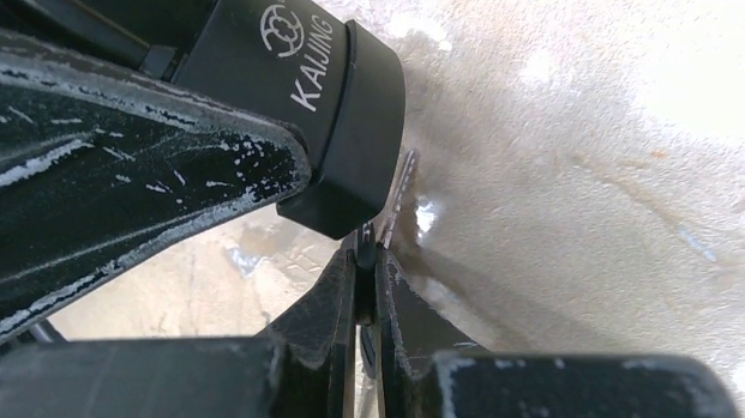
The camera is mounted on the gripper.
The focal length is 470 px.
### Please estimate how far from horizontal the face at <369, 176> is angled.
Around 75 degrees.

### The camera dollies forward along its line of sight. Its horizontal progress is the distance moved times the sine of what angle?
Around 34 degrees.

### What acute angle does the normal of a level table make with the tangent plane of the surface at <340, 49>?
Around 5 degrees.

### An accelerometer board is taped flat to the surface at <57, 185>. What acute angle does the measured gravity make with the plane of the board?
Around 28 degrees.

